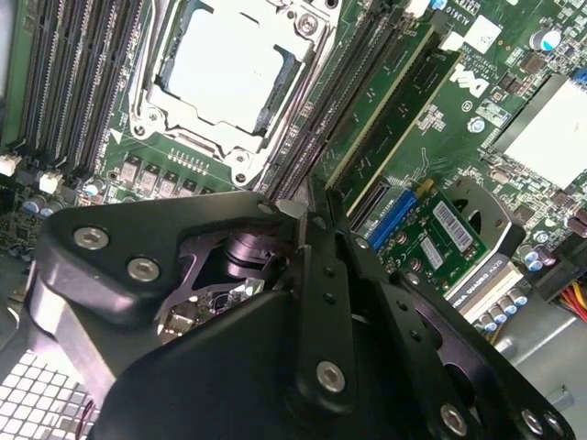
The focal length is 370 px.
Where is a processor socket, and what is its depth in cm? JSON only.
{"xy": [233, 68], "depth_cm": 16.2}
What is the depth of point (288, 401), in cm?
6.2
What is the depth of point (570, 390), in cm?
20.2
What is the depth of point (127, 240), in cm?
7.6
